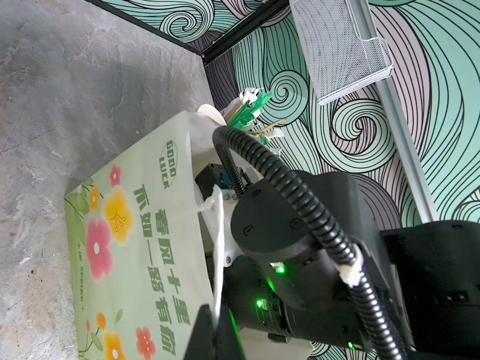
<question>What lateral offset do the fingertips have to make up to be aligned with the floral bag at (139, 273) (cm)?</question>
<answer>Left: 6.2 centimeters.</answer>
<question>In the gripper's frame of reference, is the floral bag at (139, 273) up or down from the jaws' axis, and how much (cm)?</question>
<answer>Down: 9.1 centimeters.</answer>
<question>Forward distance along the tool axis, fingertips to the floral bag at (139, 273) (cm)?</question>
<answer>10.6 centimeters.</answer>
